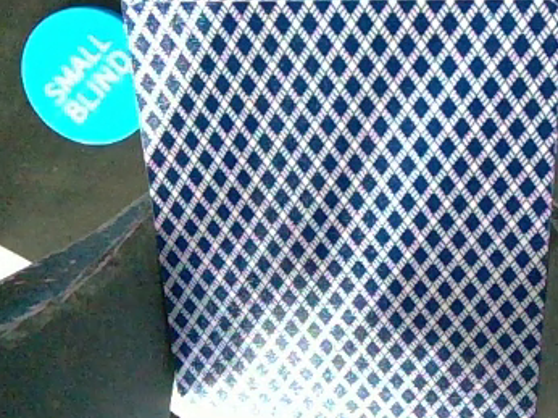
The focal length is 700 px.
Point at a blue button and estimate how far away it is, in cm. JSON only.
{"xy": [78, 62], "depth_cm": 24.6}
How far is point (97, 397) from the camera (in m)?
0.089
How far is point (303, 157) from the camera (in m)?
0.105
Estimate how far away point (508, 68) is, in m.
0.098
